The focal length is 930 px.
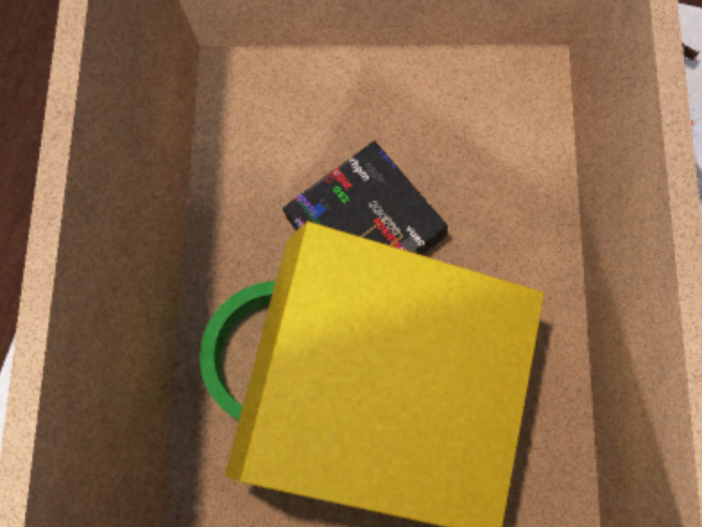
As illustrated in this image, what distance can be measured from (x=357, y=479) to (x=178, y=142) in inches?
10.25

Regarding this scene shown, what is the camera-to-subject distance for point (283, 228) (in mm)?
648

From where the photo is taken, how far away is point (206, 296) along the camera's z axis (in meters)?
0.638

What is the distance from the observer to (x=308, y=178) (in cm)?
65.7

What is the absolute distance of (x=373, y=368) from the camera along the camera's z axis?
1.715ft

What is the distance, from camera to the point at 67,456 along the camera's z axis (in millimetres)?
436

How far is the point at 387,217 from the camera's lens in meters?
0.619

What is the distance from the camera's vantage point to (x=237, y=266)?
0.643m

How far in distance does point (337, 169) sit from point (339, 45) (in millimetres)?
111

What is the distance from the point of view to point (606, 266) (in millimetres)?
550

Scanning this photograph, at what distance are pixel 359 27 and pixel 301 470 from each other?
1.050ft

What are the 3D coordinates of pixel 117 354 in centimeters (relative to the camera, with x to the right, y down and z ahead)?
(-12.3, 4.8, 50.6)

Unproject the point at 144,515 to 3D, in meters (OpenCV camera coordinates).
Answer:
(-0.120, 0.146, 0.558)

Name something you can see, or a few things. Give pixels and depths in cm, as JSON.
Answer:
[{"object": "box", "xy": [371, 203], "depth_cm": 62.2}]
